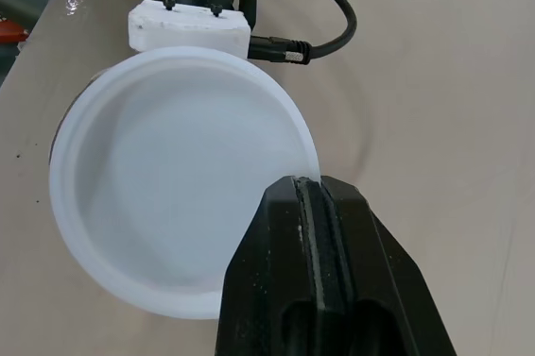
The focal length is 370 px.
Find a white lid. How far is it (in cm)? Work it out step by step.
Pixel: (171, 147)
Edges: (95, 279), (252, 64)
Size in the image = sqrt((252 - 95)^2 + (279 - 64)^2) = 266 px
Actual size: about 6.8 cm
Distance = focal length * actual size / size in the image = 370 * 6.8 / 266 = 9.5 cm
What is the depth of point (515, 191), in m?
0.292
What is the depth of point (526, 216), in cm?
29.0
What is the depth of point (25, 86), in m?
0.239
